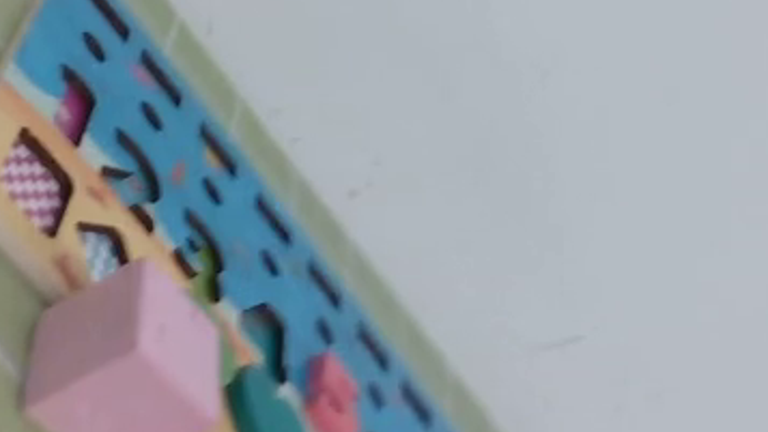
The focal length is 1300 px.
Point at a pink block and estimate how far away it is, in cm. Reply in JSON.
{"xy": [123, 387], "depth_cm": 32.3}
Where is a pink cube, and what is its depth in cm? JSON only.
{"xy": [332, 394], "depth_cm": 48.1}
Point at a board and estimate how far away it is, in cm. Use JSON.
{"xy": [93, 162], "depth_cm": 42.0}
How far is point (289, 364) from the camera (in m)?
0.481
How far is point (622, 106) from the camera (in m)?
0.649
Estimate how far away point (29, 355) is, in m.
0.340
